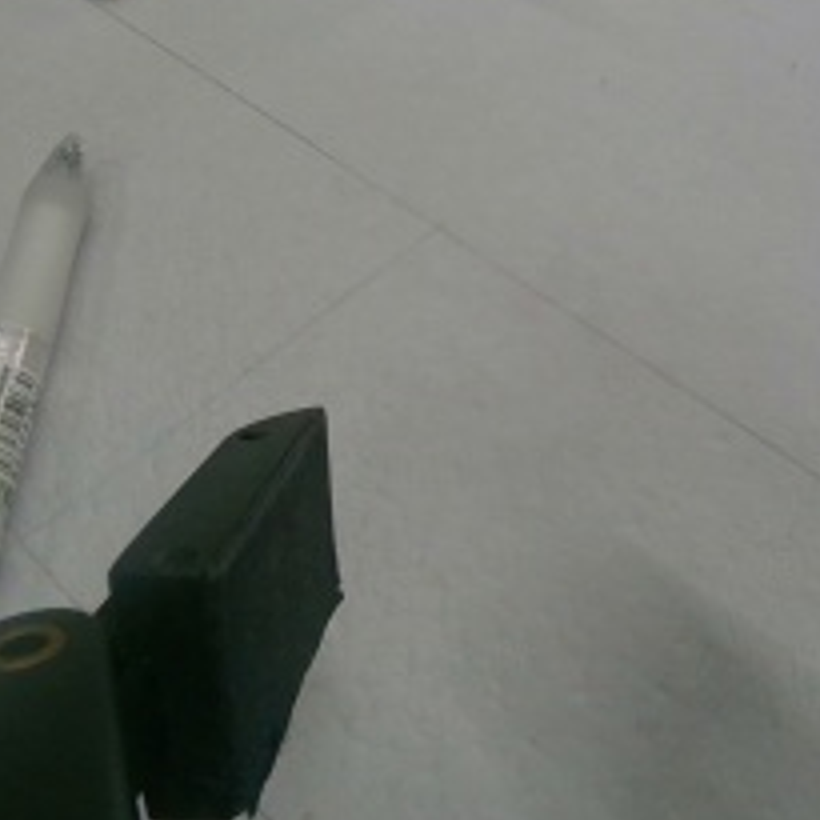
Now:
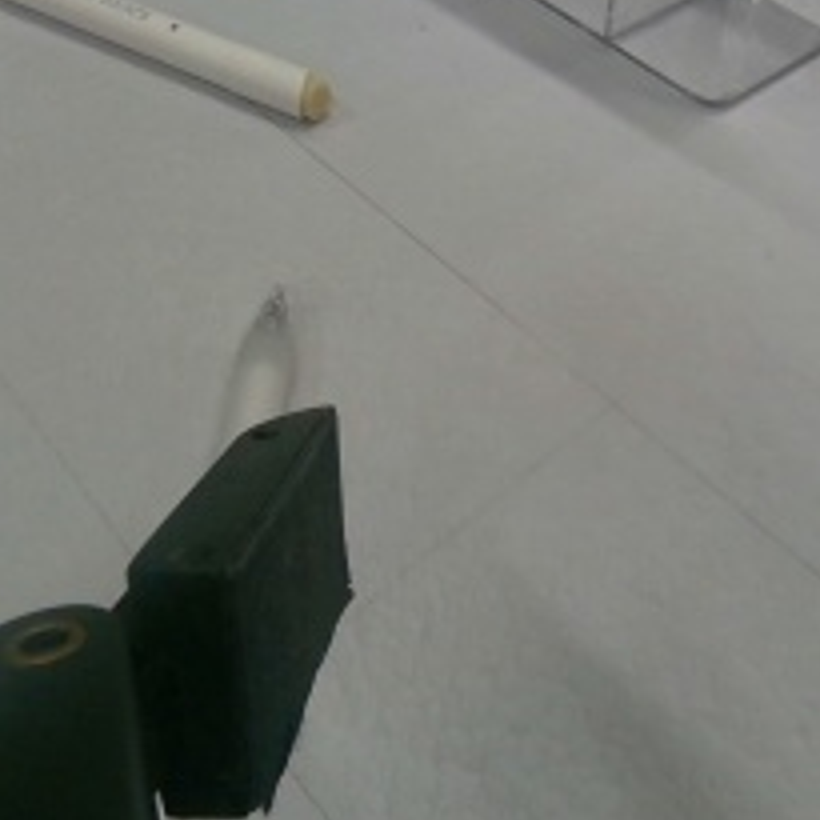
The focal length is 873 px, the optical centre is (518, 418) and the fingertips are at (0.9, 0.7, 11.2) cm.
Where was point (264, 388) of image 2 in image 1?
[51, 228]
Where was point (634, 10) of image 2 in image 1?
out of view
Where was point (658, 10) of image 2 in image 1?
out of view
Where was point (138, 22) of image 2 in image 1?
out of view
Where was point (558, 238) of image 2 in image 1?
[380, 77]
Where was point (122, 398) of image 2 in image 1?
out of view
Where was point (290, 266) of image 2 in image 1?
[96, 127]
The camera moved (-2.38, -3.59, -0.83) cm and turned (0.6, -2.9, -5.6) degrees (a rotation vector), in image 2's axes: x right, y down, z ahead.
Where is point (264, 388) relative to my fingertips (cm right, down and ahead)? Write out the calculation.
Match in image 1: (51, 228)
Lens distortion: small
With the camera's turn undone = (51, 228) rotated by (-0.6, 2.9, 5.6) degrees = (127, 201)
Disparity in y = 201 − 388 = -187 px
Pixels from centre = 201 − 418 = -217 px
Depth = (focal length × move down − pixels from centre × move ahead) / disparity = (873 × (-3.59) − (-217) × (-0.83)) / (-187) = (-3134.07 − 180.11) / (-187) = -3314.18 / (-187) = 17.7 cm
Right of the camera = (x − centre x) × depth / focal length = (264 − 518) × 17.7 / 873 = -5.1 cm
Down from the camera = (y − centre y) × depth / focal length = (388 − 418) × 17.7 / 873 = -0.6 cm
Offset = (right, down, depth) − fingertips = (-5.1, -0.6, 17.7) − (0.9, 0.7, 11.2) = (-6.0, -1.3, 6.5) cm
Would closing now pinch that exact spot? no
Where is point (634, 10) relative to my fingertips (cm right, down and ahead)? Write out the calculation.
Match in image 1: out of view, so can't triangulate
Depth ≈ 24.5 cm
Right of the camera ≈ 3.3 cm
Down from the camera ≈ -11.6 cm
Offset = (right, down, depth) − fingertips = (3.3, -11.6, 24.5) − (0.9, 0.7, 11.2) = (2.4, -12.3, 13.3) cm
Would closing now pinch that exact spot? no
